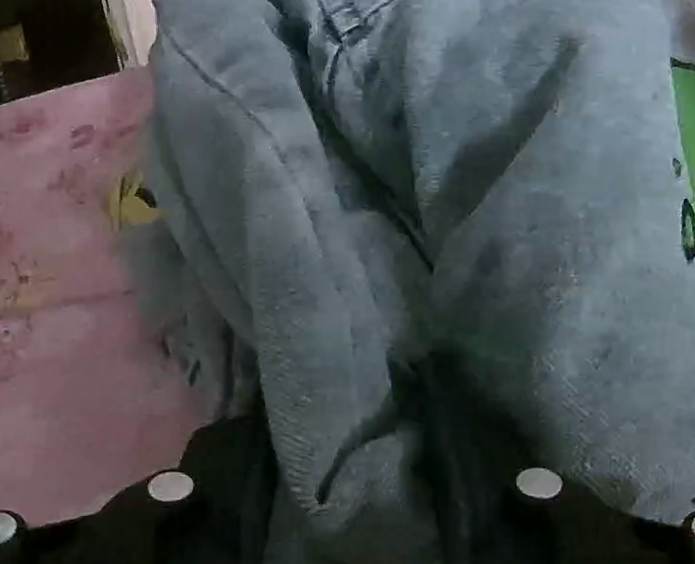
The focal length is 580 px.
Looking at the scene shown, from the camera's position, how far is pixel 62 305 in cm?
19.3

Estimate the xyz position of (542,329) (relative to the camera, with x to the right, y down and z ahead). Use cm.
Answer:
(3.5, 0.9, 10.2)

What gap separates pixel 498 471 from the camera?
0.087 meters

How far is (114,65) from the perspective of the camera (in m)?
0.430

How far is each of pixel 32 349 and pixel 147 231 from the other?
2.48 inches

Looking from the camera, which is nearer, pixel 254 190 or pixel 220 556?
pixel 220 556

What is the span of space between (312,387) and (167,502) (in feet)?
0.114

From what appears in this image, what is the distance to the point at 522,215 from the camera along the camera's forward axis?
10.8 centimetres

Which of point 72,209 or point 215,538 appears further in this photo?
point 72,209

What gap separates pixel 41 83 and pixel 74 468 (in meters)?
0.409

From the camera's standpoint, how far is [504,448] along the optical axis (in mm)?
93

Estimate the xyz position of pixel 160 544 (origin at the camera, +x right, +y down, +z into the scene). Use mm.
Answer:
(-25, 36, 70)

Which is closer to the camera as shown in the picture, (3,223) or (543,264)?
(543,264)

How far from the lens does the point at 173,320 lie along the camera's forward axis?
7.29 inches

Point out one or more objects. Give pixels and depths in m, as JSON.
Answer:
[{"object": "light-blue denim garment", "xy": [445, 159], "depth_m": 0.122}]

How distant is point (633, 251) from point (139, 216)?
0.182m

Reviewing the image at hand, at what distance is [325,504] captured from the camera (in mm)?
96

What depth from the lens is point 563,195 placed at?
0.106 m
